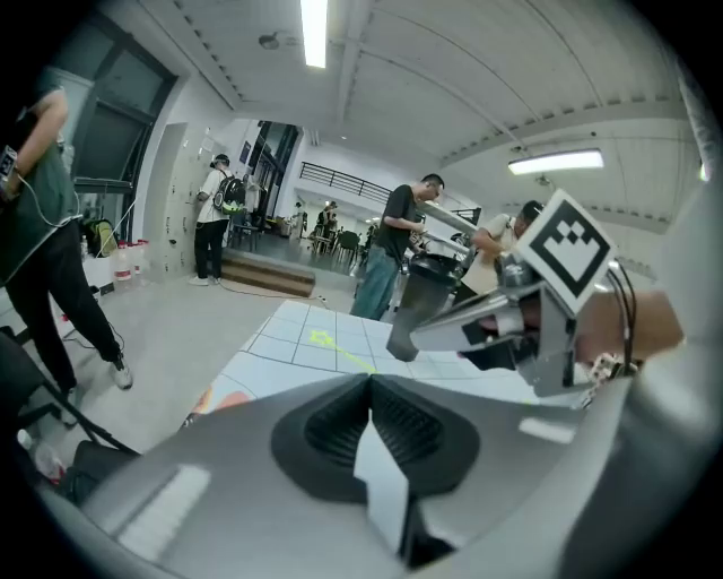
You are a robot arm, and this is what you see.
What is the depth value of the long stem seen at (331, 344)? A rough figure will do. Reply in plain English.
Roughly 311 millimeters.
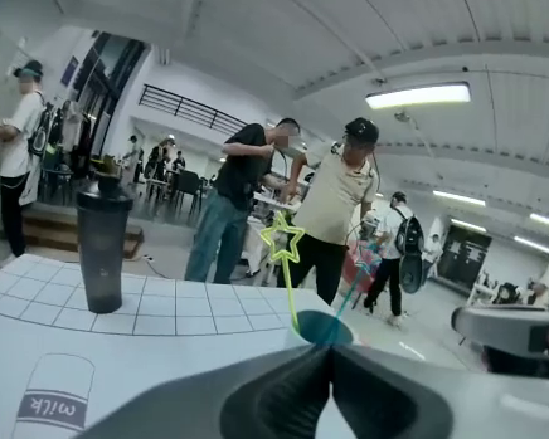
What is the depth value of the table seen at (183, 371)? A rough figure will do. Reply in plain English.
Roughly 215 millimeters.
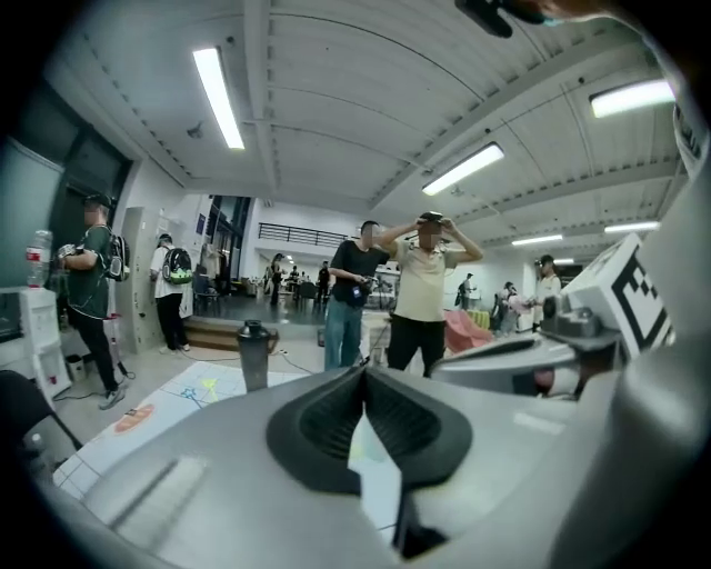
What is the depth value of point (427, 292)? A rough figure will do. Reply in plain English.
Roughly 1209 millimeters.
